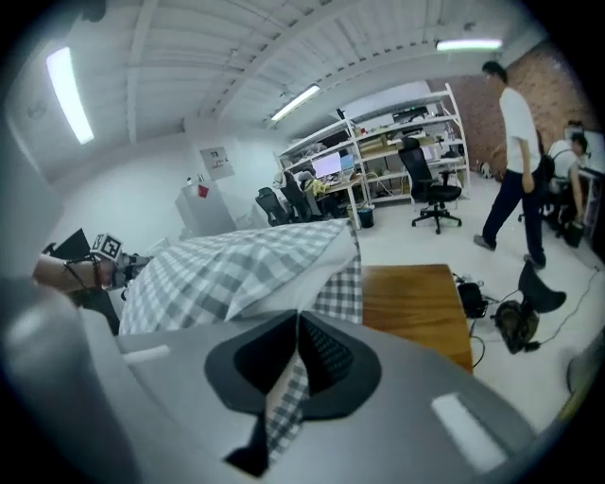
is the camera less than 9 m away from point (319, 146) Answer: Yes
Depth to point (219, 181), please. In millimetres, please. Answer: 2022 mm
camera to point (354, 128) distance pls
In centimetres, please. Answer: 208.7 cm
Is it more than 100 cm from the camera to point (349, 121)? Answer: Yes
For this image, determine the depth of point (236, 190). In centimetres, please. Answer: 227.0 cm
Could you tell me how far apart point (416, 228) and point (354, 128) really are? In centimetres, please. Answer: 197.3 cm
